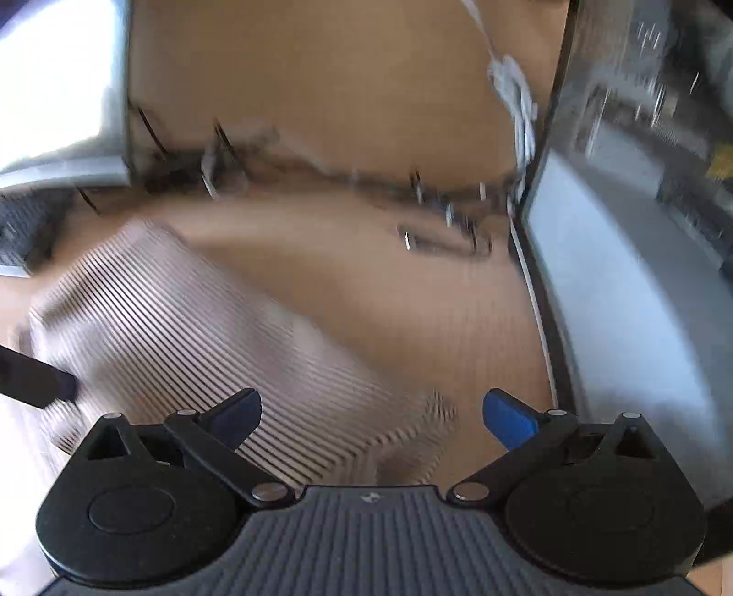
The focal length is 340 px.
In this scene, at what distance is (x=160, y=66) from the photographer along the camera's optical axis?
1.032ft

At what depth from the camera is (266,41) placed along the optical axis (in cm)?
29.7

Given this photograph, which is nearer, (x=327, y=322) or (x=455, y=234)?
(x=327, y=322)

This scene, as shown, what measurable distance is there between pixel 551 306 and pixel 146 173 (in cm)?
53.0

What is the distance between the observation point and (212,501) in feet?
0.166

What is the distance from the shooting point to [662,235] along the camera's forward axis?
0.461 feet

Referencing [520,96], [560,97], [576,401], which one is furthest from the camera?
[520,96]

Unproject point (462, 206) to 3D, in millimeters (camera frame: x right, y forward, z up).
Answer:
(100, 367, 118)

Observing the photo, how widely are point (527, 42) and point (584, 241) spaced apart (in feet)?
0.794

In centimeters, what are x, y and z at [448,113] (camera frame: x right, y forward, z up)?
(8.5, 34.2, 22.8)

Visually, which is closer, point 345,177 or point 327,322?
point 327,322

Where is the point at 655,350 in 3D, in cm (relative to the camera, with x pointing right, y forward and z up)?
(14.5, 13.1, -2.0)

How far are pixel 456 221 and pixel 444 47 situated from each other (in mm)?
203

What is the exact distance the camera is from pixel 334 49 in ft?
0.994

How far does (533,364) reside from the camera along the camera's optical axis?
0.237 m

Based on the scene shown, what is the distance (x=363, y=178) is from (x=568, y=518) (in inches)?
15.95

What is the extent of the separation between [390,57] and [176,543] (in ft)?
1.372

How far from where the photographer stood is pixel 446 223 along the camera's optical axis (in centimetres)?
35.3

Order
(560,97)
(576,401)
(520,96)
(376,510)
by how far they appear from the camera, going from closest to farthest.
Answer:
(376,510)
(576,401)
(560,97)
(520,96)

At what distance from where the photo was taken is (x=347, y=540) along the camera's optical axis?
0.044 metres

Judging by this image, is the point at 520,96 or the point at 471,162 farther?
the point at 471,162

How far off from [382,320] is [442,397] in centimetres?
7.4

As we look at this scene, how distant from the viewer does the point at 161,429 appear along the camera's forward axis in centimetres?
7.4
